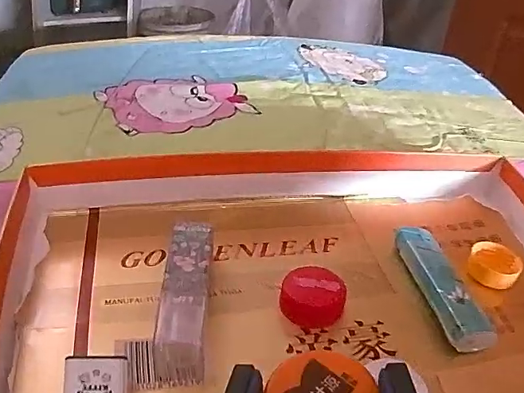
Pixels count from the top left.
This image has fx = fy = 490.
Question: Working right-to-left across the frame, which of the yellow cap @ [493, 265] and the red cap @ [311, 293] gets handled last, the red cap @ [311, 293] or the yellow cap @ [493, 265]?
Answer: the red cap

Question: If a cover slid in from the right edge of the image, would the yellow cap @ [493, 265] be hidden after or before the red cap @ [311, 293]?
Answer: before

